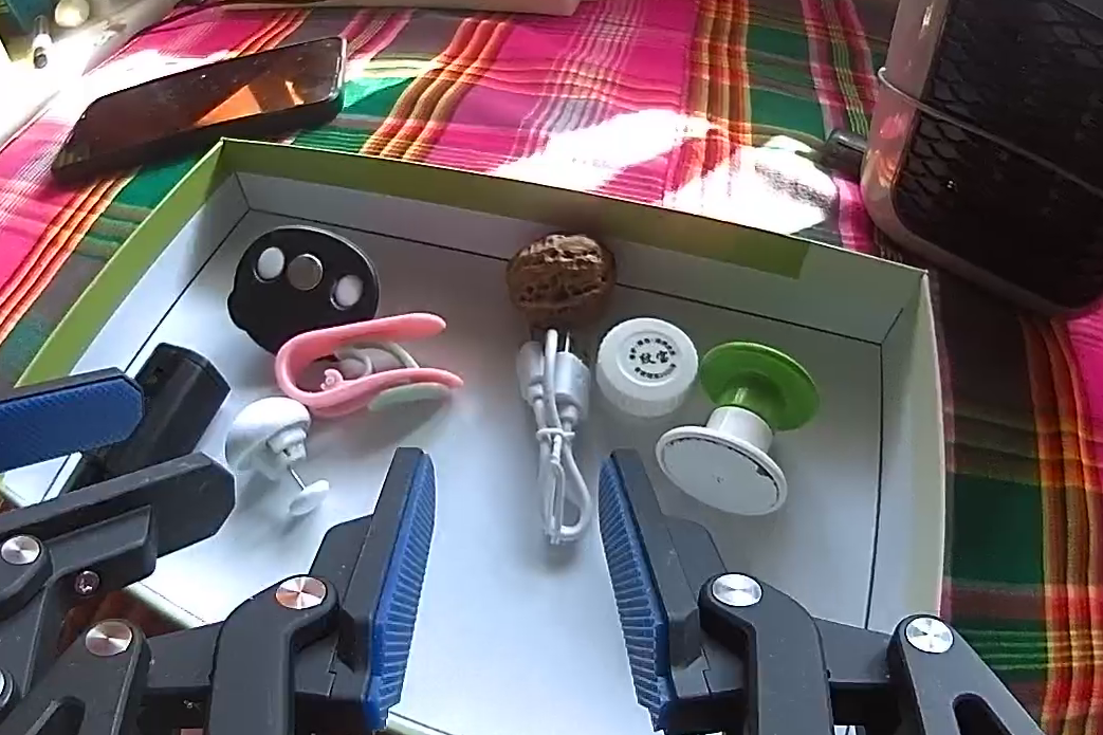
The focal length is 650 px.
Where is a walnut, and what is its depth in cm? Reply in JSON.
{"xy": [558, 279], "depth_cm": 17.9}
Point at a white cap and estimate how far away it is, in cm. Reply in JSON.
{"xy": [647, 361], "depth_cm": 16.8}
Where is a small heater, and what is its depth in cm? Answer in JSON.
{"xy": [1046, 84], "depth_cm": 13.8}
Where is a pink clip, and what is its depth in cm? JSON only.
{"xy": [342, 394], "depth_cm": 16.9}
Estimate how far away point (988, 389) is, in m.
0.17
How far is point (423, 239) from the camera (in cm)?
22.3
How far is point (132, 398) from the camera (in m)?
0.14
